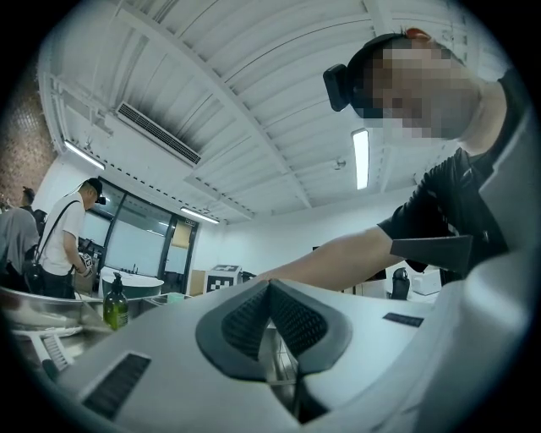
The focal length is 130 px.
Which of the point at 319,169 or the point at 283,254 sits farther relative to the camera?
the point at 283,254

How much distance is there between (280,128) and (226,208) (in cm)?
335.5

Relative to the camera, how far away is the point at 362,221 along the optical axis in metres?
2.922

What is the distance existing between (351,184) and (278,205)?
227.6cm

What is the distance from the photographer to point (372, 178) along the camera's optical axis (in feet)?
8.977

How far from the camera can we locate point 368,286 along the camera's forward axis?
2.262 meters

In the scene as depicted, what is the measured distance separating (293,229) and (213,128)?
3296 mm

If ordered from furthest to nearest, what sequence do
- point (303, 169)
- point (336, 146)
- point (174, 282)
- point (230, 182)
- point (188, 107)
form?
point (174, 282)
point (230, 182)
point (303, 169)
point (336, 146)
point (188, 107)

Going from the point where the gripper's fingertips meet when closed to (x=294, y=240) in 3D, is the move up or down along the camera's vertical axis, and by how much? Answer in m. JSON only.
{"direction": "down", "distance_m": 0.696}

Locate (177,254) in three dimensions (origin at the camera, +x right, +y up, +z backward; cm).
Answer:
(-369.8, -157.0, -430.2)

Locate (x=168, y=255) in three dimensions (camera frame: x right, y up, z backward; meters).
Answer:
(-3.922, -1.546, -4.004)

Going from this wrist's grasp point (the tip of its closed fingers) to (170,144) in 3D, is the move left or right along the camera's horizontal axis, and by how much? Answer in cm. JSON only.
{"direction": "left", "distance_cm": 171.5}

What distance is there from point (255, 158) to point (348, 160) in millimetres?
1969

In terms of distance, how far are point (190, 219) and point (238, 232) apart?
218.8 centimetres

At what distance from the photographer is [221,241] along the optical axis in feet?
17.882

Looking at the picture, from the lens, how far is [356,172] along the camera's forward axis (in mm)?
1983

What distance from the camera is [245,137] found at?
2.023 m

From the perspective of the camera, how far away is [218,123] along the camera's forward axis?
1.768 meters

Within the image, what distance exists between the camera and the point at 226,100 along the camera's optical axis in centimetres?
125.6

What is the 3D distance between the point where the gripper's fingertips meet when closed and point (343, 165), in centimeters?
232.5

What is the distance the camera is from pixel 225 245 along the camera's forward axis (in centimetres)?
519.4

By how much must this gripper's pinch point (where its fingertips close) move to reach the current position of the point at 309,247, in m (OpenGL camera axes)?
(1.084, -0.836, -3.312)

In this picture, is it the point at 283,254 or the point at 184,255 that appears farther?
the point at 184,255

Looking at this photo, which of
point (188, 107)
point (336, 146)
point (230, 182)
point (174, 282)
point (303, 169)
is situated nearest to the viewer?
point (188, 107)

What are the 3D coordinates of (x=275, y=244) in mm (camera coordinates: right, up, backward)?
(140, -937, -4015)

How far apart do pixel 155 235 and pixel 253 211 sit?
386.5cm

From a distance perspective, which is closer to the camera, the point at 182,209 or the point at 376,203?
the point at 376,203
